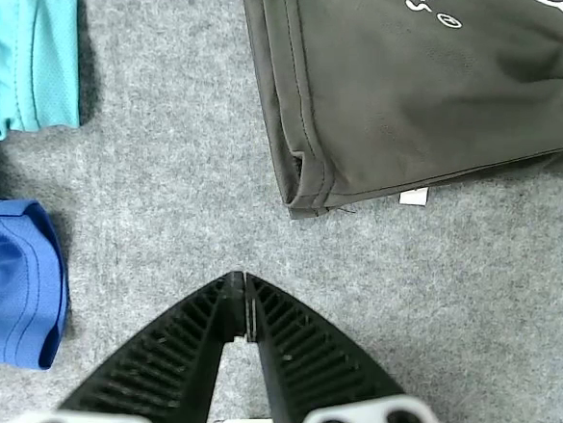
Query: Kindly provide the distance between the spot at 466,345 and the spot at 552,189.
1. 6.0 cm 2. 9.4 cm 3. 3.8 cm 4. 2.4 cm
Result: 2.
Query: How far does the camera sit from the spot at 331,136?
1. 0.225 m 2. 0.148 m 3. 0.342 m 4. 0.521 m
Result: 1.
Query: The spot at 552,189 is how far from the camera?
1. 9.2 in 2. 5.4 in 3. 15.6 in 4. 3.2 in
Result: 1.
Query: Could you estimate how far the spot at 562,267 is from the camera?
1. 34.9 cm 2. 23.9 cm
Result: 2.
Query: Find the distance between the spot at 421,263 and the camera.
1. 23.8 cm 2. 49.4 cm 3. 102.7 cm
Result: 1.
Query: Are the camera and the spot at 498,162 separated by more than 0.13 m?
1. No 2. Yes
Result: 2.
